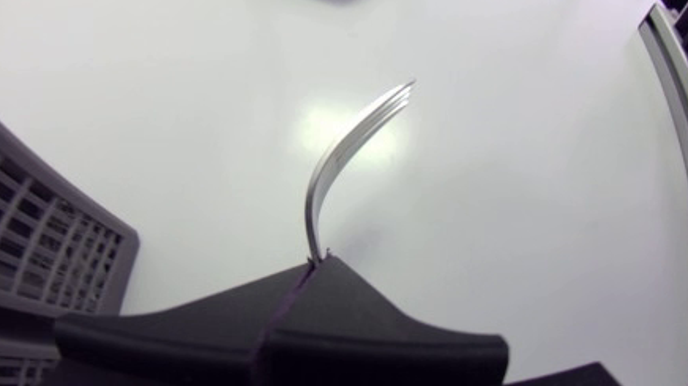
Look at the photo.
So how far away from us is the spot at (188, 210) in this picture? In centimeters, please.
Around 15.9 cm
What's the camera depth reading for the spot at (35, 131)? In centimeters, please.
Around 17.5 cm
Range to the spot at (628, 271)? In centimeters, please.
Around 15.1 cm
How far apart, point to point, are the spot at (404, 74) and the spot at (628, 271)? In centimeters, please.
Around 17.5 cm
How far from the camera would you say the spot at (89, 287) is? In centimeters, please.
Around 11.2 cm
Next, the distance between the spot at (35, 131) and the spot at (63, 254). In centimeters, please.
Around 15.1 cm
Roughly how far is the spot at (89, 287) from the spot at (335, 222) in the actual scene? In centimeters, please.
Around 11.0 cm
Is the spot at (63, 254) further back in the scene than the spot at (404, 74)?
No
